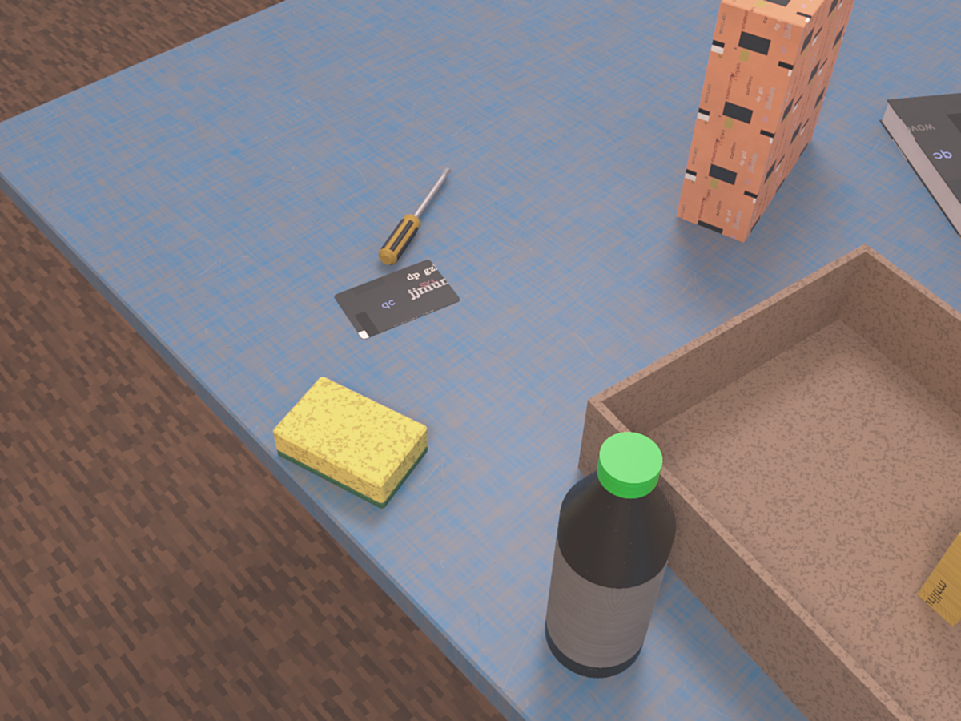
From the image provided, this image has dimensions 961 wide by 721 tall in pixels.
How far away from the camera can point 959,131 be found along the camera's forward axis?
3.062ft

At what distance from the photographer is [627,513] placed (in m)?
0.51

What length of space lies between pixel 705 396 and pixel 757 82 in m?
0.23

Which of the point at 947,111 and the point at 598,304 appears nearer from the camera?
the point at 598,304

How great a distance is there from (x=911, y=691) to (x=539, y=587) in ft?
0.74

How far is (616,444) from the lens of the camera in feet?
1.65

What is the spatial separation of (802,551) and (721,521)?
5.4cm

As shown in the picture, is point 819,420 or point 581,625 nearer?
point 581,625

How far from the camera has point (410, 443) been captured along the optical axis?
692mm

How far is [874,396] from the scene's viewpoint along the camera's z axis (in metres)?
0.76

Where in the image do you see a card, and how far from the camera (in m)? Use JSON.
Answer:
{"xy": [396, 299], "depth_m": 0.818}

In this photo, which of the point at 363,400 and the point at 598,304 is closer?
the point at 363,400

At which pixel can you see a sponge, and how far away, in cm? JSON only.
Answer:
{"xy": [351, 441], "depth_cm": 69.2}

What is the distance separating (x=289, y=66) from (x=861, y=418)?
63.5cm

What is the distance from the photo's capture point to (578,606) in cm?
56.1

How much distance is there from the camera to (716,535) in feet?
1.96

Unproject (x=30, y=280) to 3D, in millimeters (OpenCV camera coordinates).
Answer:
(-846, -150, 1948)

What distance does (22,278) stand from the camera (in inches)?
76.85

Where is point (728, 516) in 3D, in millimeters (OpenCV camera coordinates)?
(164, 103, 688)
